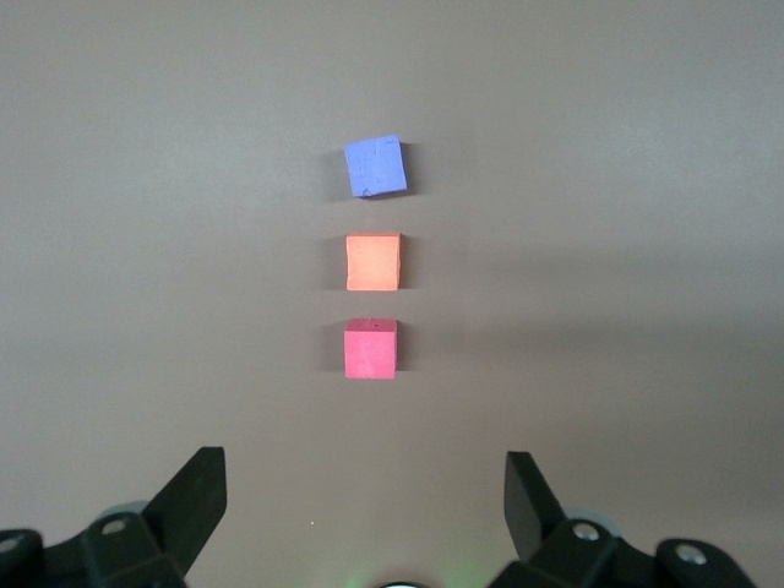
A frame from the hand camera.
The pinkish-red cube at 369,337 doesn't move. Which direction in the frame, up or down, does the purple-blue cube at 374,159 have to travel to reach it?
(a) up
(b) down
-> (b)
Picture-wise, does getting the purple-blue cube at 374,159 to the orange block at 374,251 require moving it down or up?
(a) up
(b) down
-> (b)
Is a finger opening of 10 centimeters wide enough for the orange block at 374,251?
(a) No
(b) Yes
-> (b)
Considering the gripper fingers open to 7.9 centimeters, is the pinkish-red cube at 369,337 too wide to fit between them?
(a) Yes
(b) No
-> (b)
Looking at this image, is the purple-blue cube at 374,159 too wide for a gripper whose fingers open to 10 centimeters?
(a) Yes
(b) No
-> (b)
